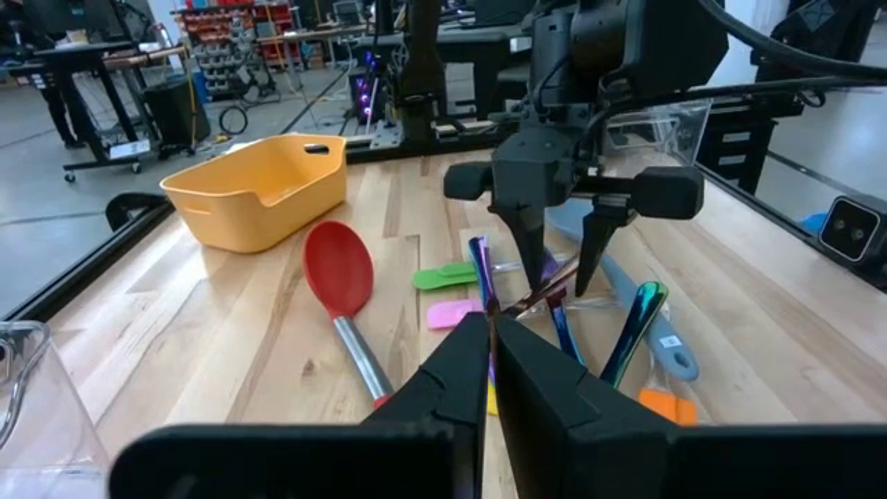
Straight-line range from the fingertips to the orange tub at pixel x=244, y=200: 0.390 metres.
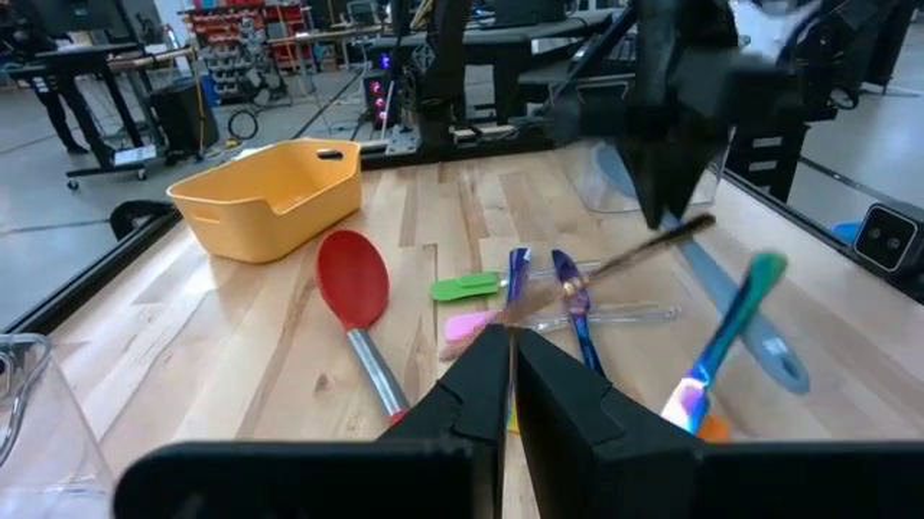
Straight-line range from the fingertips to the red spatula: 0.287 metres.
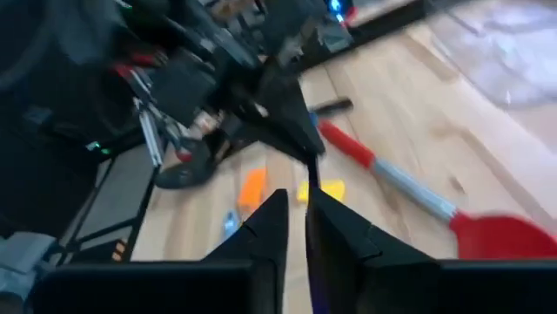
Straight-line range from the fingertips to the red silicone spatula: 0.204 metres.
